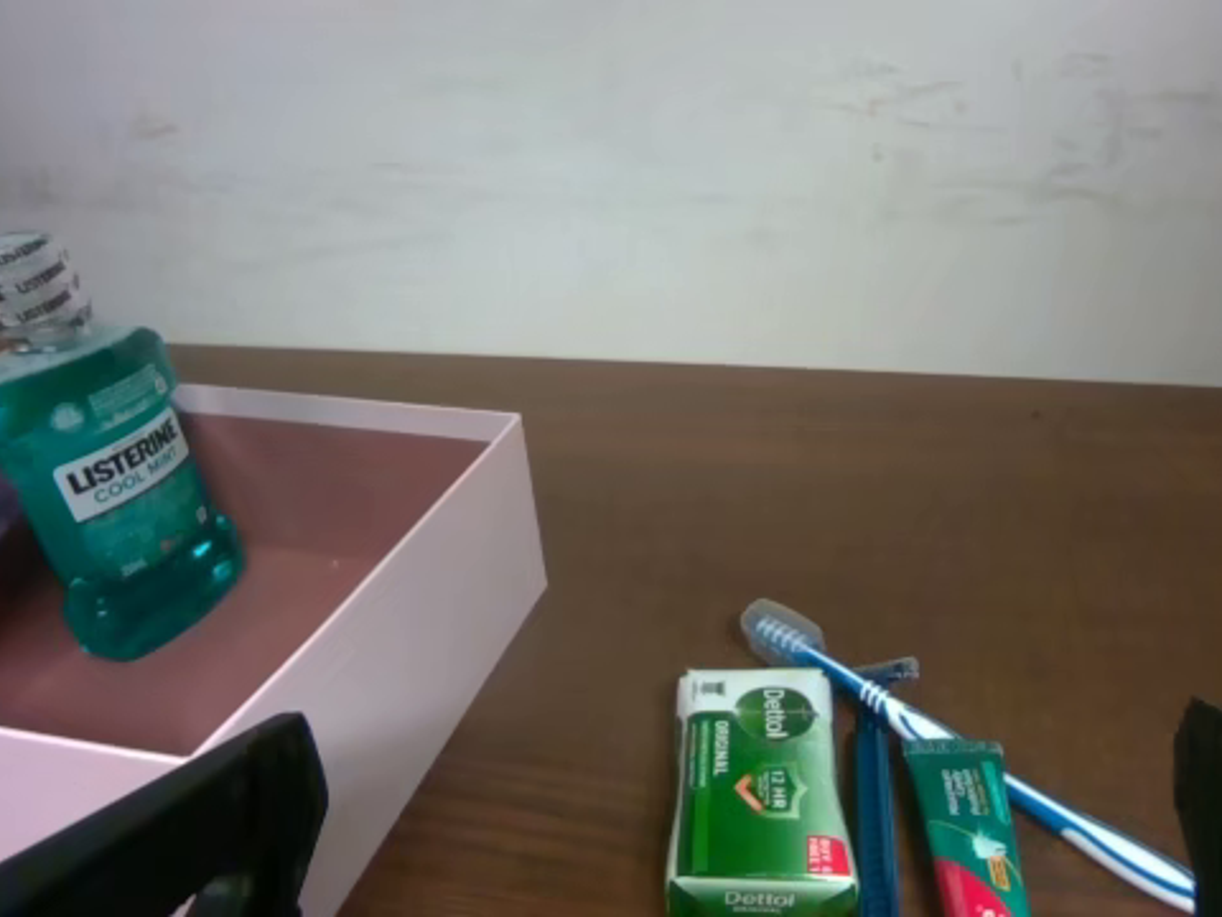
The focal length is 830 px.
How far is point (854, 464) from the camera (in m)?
0.500
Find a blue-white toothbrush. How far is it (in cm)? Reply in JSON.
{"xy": [785, 638], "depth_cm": 33.1}
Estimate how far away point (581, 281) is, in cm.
62.2
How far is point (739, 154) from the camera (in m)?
0.562
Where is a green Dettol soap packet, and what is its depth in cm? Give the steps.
Pixel: (762, 862)
Opposite edges: (678, 793), (836, 793)
Span in pixels = 836 - 678 = 158 px
Physical span: about 4.9 cm
Distance = focal length * physical span / span in pixels = 830 * 4.9 / 158 = 25.7 cm
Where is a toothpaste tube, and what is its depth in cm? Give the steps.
Pixel: (955, 765)
Opposite edges: (928, 835), (1011, 821)
Span in pixels = sqrt((1011 - 928)^2 + (835 - 821)^2) = 84 px
Physical span: about 2.7 cm
Distance = focal length * physical span / span in pixels = 830 * 2.7 / 84 = 26.7 cm
